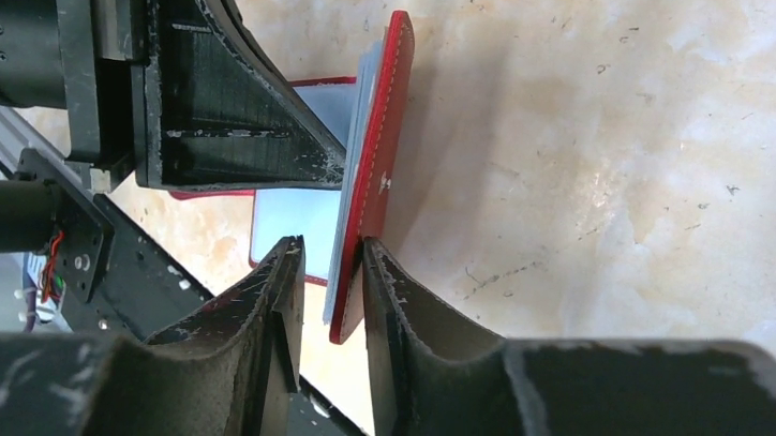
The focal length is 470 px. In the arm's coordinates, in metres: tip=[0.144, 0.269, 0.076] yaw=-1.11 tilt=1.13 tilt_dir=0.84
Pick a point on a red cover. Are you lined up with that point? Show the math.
Red cover: pixel (385, 119)
Spot straight below the gripper: (427, 245)
Gap right in the image ≈ 0.018 m, ignoring height (the point only appears left of the landing spot because of the viewpoint)
Gap up in the image ≈ 0.040 m
Image right, in the arm's axes = (cos(yaw), sin(yaw)) = (cos(-1.11), sin(-1.11)) = (0.445, -0.896)
Image up, in the arm's axes = (-sin(yaw), cos(yaw)) = (0.896, 0.445)
Move = gap right * image right + gap up * image up = 0.018 * (0.445, -0.896) + 0.040 * (0.896, 0.445) = (0.044, 0.002) m
New position = tip + move = (0.144, 0.269) + (0.044, 0.002) = (0.188, 0.271) m
Length of the move = sqrt(0.044^2 + 0.002^2) = 0.044 m
Lined up (within 0.02 m)? 0.044 >= 0.02, so no
